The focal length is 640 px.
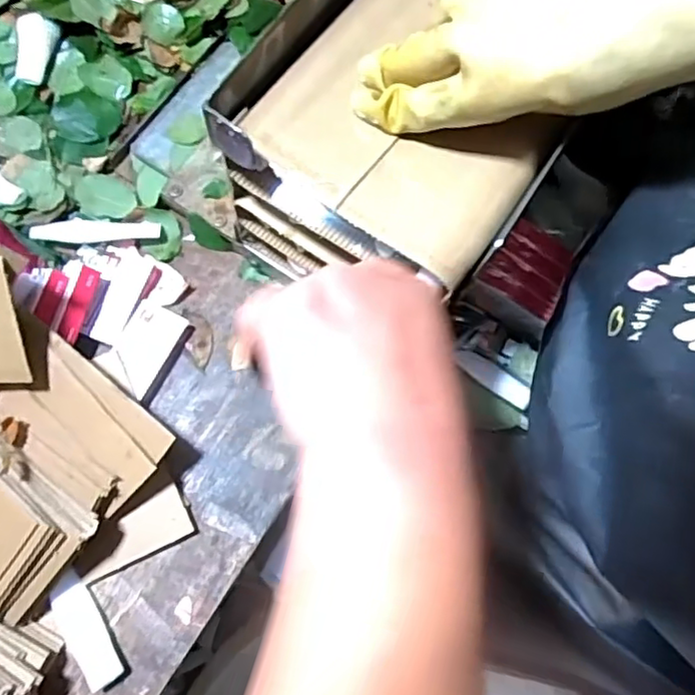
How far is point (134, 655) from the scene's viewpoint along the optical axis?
0.41 meters

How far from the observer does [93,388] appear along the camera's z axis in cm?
41.3

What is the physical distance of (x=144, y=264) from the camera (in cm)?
48.2

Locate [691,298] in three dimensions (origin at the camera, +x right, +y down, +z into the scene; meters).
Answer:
(0.156, -0.022, 0.289)

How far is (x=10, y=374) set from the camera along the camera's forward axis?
395 mm

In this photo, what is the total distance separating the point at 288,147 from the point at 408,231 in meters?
0.08

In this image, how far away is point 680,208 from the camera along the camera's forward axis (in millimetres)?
368

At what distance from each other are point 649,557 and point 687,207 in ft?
0.69

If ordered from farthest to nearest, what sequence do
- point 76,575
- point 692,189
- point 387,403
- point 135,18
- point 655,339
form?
point 135,18, point 76,575, point 692,189, point 655,339, point 387,403

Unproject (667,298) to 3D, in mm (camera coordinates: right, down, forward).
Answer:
(146, -22, 292)

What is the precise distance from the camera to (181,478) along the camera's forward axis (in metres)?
0.45

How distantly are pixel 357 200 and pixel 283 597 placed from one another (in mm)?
220

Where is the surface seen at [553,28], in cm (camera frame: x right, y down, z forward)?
(9.2, -14.2, 28.6)

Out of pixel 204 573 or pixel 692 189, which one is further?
pixel 204 573

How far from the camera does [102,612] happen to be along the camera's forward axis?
1.370 feet

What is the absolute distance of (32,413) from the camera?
1.366 ft

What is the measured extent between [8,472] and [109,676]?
141 mm

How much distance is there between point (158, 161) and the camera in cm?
49.3

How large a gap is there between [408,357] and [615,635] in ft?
0.77

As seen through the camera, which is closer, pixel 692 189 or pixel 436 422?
pixel 436 422

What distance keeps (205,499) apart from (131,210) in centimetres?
22.7

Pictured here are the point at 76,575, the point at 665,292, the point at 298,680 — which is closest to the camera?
the point at 298,680

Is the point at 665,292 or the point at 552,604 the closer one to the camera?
the point at 665,292
